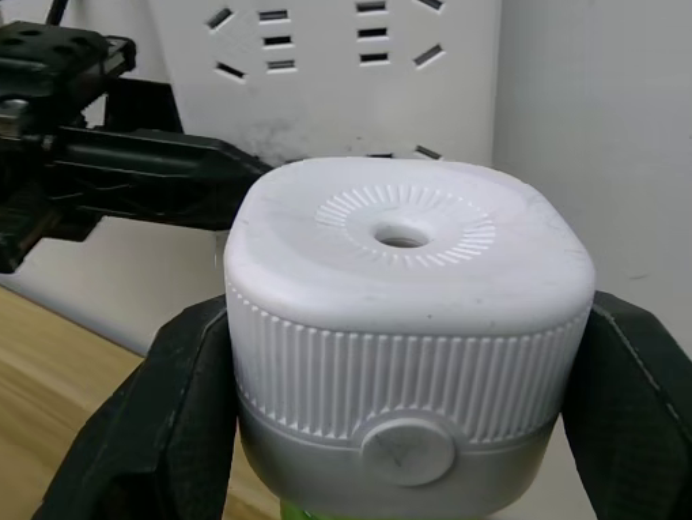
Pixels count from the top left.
Q1. Need depth of the spot at <496, 267> from the camera.
Options: 7.5 centimeters | 3.6 centimeters
A1. 7.5 centimeters

Q2. The spot at <460, 255> — depth?
Options: 11.1 centimeters | 7.8 centimeters
A2. 7.8 centimeters

Q3. what's the real distance the spot at <418, 208> to the spot at <460, 255>
(Unit: cm)
A3. 2.0 centimeters

Q4. how far between the spot at <437, 492> and the spot at <496, 267>
Options: 6.5 centimeters | 3.4 centimeters | 12.2 centimeters | 23.2 centimeters
A4. 3.4 centimeters

Q5. Give me the range from the camera to the spot at <418, 208>.
Options: 9.6 centimeters | 4.9 centimeters | 18.7 centimeters | 36.3 centimeters
A5. 9.6 centimeters

Q6. depth of the spot at <437, 492>
Options: 3.6 centimeters | 0.8 centimeters | 1.7 centimeters | 7.9 centimeters
A6. 7.9 centimeters

Q7. Where along the depth axis is the spot at <316, 458>, counting from the camera?
Options: 2.4 centimeters | 4.3 centimeters | 7.6 centimeters
A7. 7.6 centimeters

Q8. What's the distance from my viewpoint to the spot at <320, 315>?
Options: 6.6 centimeters | 10.3 centimeters
A8. 6.6 centimeters

